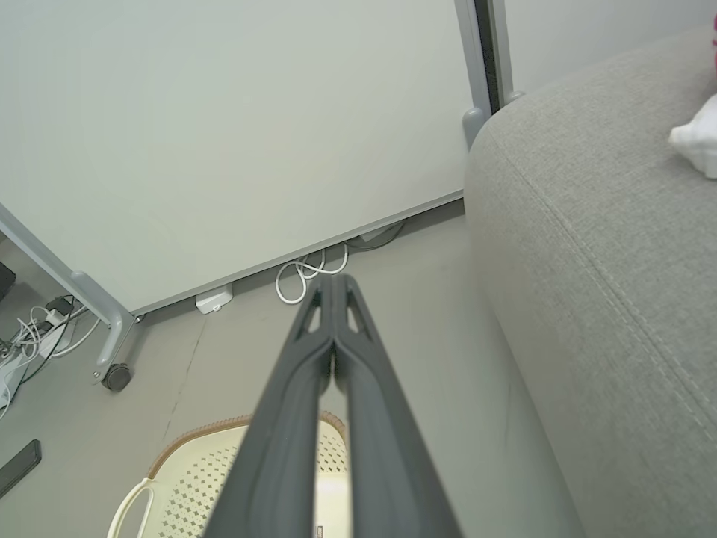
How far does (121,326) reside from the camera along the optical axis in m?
0.896

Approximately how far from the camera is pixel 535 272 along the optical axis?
28.9cm

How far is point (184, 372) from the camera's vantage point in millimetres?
803

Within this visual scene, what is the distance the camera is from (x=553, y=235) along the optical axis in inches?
10.88

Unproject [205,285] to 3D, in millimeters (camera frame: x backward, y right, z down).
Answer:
(-890, -384, 40)

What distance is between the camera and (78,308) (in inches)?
47.21

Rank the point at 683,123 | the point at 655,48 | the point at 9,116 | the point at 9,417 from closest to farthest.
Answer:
1. the point at 683,123
2. the point at 655,48
3. the point at 9,116
4. the point at 9,417

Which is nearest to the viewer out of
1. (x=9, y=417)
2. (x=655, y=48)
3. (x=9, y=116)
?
(x=655, y=48)

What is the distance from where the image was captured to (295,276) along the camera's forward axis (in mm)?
915

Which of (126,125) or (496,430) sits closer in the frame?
(496,430)

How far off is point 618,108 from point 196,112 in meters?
0.618

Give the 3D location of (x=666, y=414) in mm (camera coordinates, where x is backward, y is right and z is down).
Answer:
(-177, 147, 69)

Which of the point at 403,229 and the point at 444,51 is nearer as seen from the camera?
the point at 444,51

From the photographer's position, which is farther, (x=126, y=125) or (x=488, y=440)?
(x=126, y=125)

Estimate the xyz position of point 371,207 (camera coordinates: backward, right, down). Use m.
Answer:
(-0.795, 0.027, -0.134)

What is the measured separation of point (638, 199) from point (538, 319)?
10.6 cm

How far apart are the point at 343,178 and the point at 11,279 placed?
2100 mm

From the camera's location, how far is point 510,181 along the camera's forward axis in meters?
0.345

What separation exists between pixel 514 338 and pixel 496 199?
0.144 m

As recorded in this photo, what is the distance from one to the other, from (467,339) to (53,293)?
67.62 inches

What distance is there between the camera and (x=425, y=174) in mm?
759

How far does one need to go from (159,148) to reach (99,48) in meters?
0.177

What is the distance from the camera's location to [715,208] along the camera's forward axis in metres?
0.206
